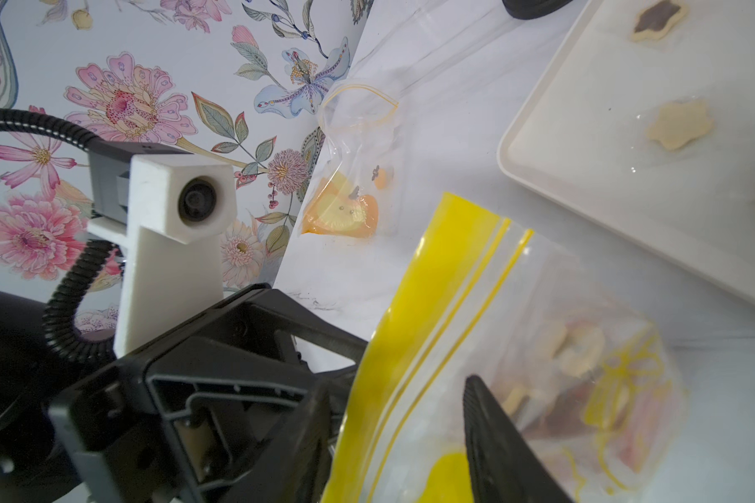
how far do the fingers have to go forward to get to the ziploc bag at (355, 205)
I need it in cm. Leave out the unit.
30.8
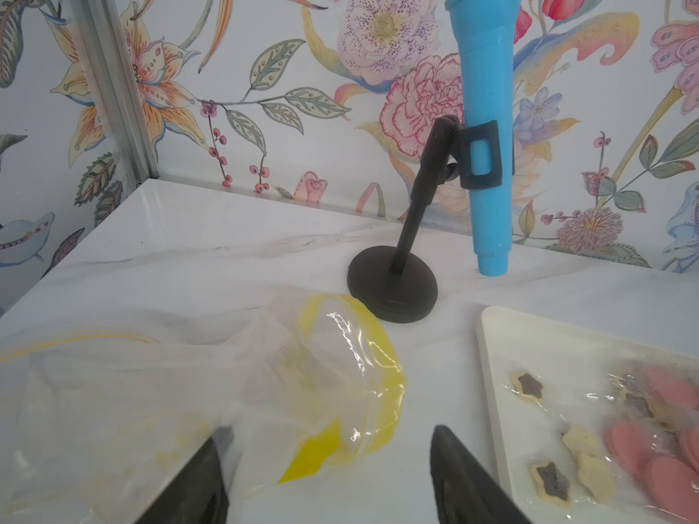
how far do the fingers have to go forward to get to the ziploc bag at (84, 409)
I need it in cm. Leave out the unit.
10.6
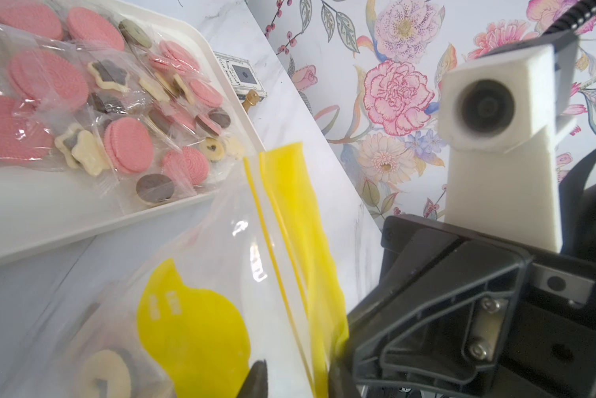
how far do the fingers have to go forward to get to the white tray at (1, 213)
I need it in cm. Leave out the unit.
9.3
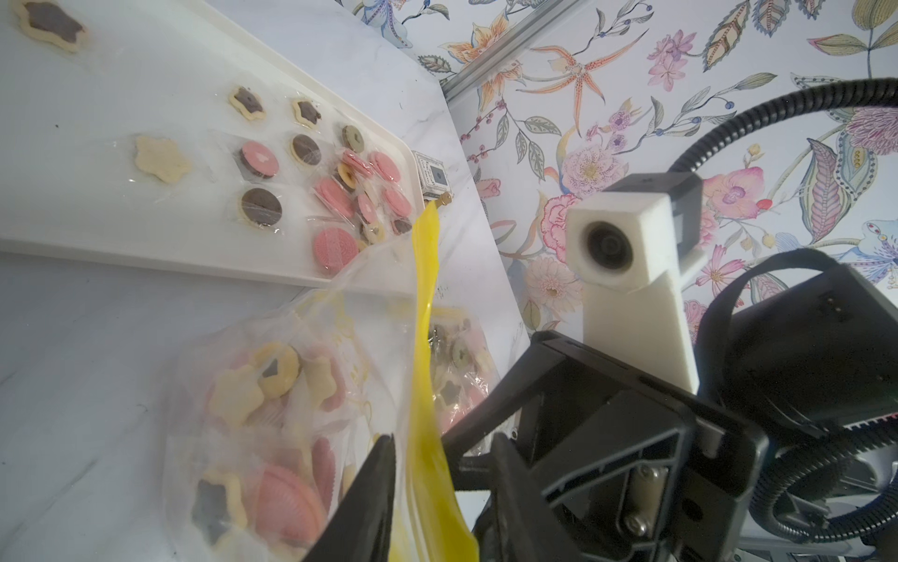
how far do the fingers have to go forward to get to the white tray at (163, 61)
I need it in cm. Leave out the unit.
22.0
